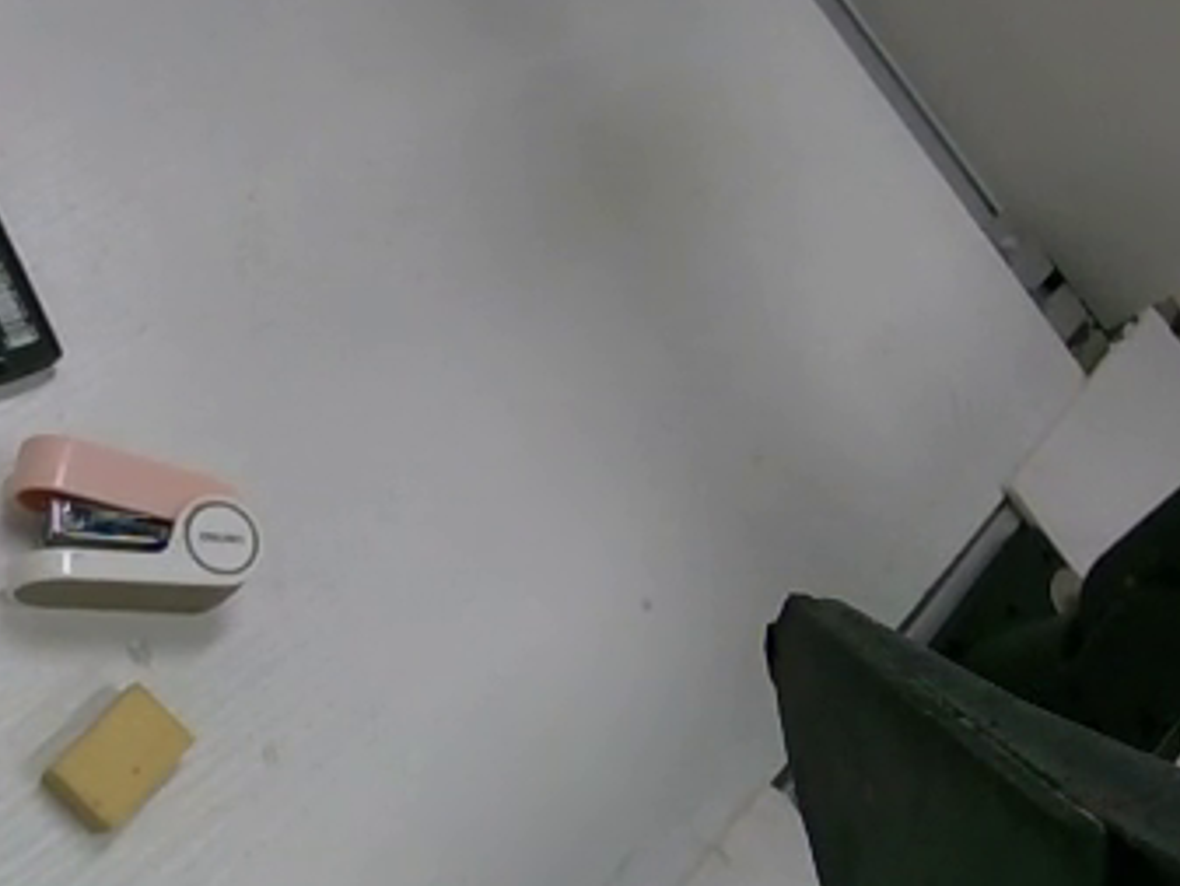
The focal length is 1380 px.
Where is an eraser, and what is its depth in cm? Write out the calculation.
Location: (120, 758)
Endpoints: (71, 810), (170, 711)
Size in the image = √((170 - 71)² + (810 - 711)²) = 140 px
True size ≈ 3.4 cm
Depth = focal length × true size / size in the image = 1380 × 3.4 / 140 = 33.5 cm
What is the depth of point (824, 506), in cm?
52.4
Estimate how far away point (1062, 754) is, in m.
0.096
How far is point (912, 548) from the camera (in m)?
0.540
